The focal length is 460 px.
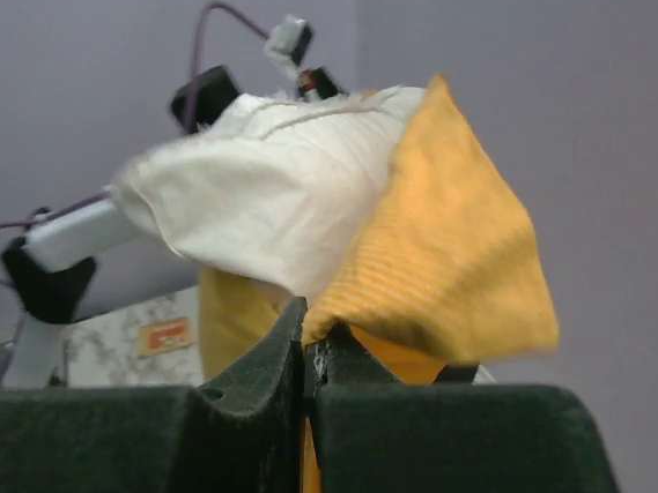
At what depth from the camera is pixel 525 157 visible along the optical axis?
655 millimetres

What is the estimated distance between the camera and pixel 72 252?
552mm

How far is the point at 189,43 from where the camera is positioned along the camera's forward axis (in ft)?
2.737

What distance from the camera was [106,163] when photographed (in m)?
0.890

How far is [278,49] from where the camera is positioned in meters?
0.453

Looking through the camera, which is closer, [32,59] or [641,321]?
[641,321]

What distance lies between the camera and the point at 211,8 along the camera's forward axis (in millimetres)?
792

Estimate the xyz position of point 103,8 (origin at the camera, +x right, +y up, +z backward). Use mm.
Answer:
(-370, 391, -744)

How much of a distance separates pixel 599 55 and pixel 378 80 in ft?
1.600

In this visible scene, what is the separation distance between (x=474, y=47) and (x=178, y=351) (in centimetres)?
77.1

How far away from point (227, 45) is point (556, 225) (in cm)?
67.0

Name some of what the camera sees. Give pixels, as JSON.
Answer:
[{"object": "pillowcase", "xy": [448, 256]}, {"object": "pillow", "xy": [275, 199]}]

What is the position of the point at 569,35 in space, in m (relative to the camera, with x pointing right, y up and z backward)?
(0.288, 0.254, -0.537)

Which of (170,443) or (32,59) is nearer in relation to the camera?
(170,443)

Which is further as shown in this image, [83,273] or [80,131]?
[80,131]

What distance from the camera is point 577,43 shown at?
1.742 feet

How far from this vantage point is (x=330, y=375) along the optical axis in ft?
0.269

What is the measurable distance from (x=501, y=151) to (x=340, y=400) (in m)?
0.728
